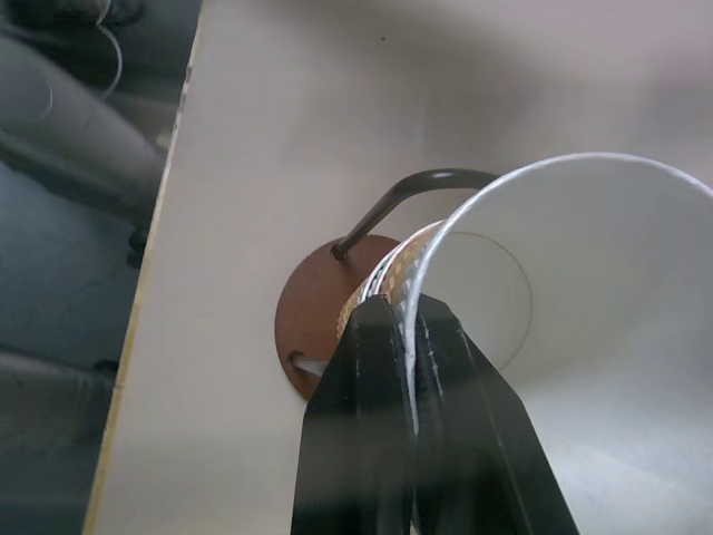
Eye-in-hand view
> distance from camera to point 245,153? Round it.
Approximately 10 inches.
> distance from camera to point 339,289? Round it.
Approximately 10 inches.
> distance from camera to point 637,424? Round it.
Approximately 4 inches.
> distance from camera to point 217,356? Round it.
Approximately 9 inches.
